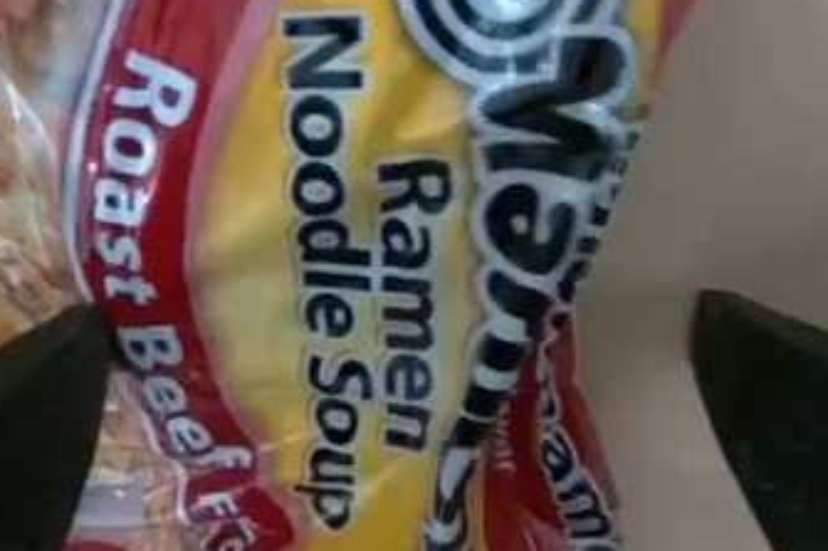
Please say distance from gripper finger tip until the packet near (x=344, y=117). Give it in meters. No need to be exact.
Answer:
I estimate 0.04m.
